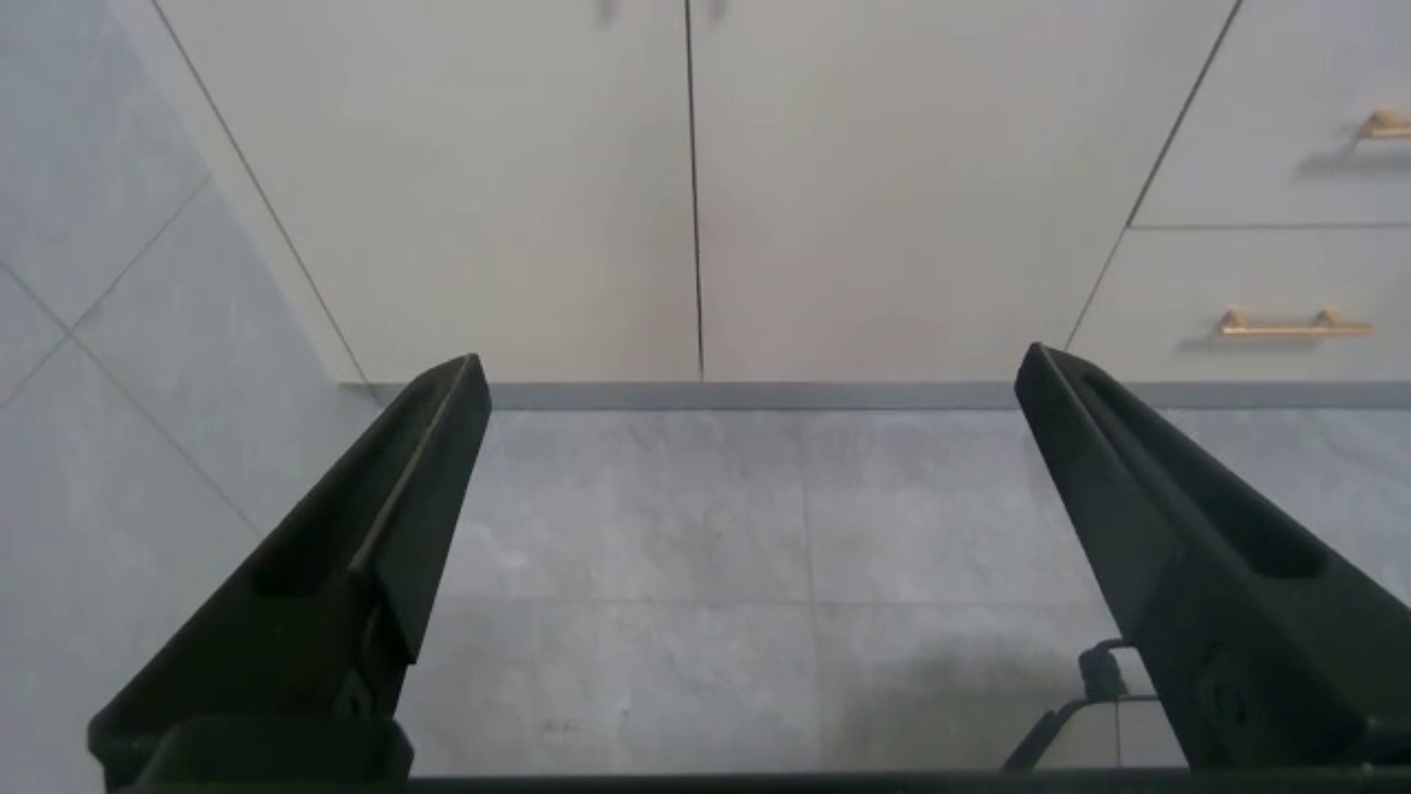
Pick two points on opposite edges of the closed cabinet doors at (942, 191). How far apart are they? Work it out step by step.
Real size: about 42.6 cm
Edges: (697, 191), (1140, 191)
Size in the image = 1140 - 697 = 443 px
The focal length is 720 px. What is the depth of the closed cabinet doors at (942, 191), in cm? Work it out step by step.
Distance from the camera = focal length * real size / size in the image = 720 * 42.6 / 443 = 69.2 cm
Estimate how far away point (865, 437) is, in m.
1.012
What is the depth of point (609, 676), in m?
0.813
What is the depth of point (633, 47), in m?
0.594
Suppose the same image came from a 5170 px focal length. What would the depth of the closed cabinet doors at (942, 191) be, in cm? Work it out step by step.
Distance from the camera = focal length * real size / size in the image = 5170 * 42.6 / 443 = 497.2 cm
